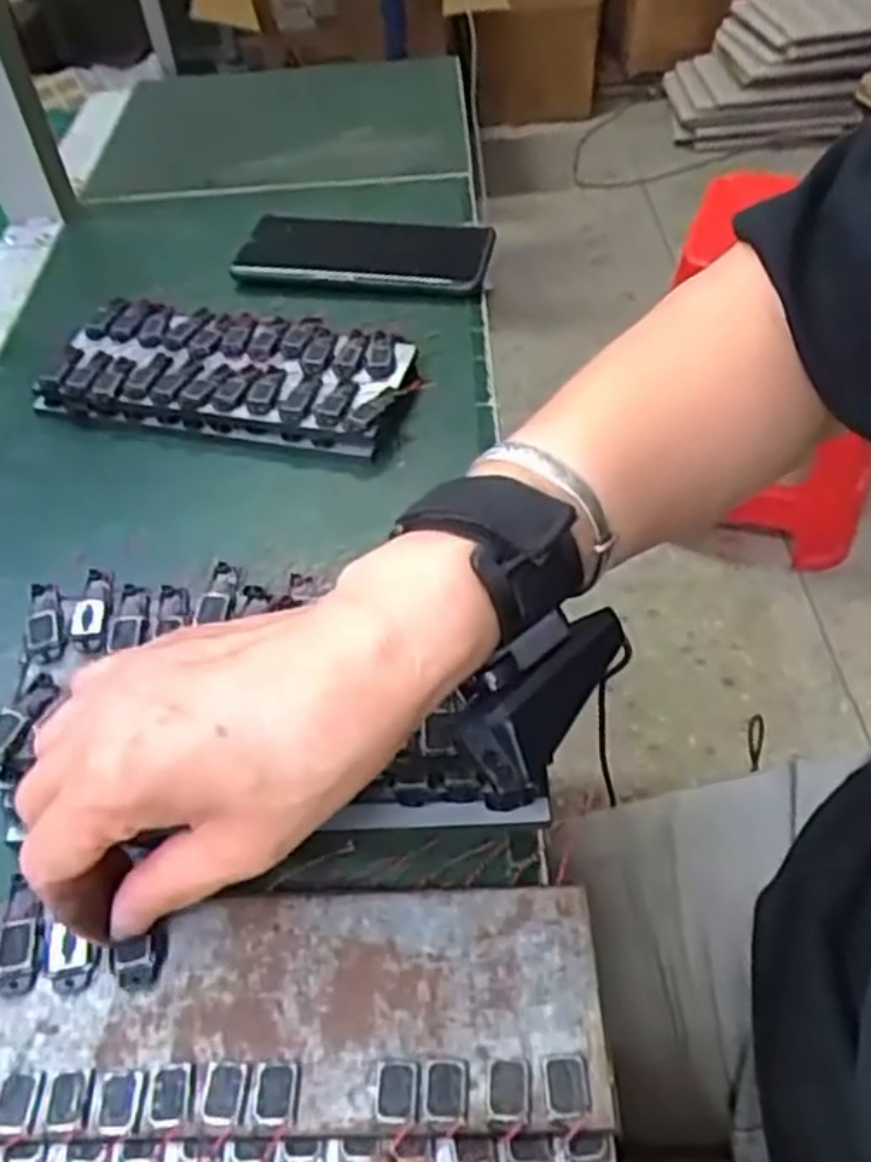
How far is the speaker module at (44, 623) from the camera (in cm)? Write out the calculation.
Edges: (44, 584), (44, 663)
True span ≈ 3.1 cm
Span in the image = 663 - 584 = 79 px
Focal length ≈ 900 px
Distance = focal length · true span / span in the image = 900 · 3.1 / 79 = 35.3 cm
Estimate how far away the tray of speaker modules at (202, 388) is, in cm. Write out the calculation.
Edges: (68, 346), (408, 393)
True span ≈ 19.3 cm
Span in the image = √((408 - 68)² + (393 - 346)²) = 343 px
Distance = focal length · true span / span in the image = 900 · 19.3 / 343 = 50.6 cm
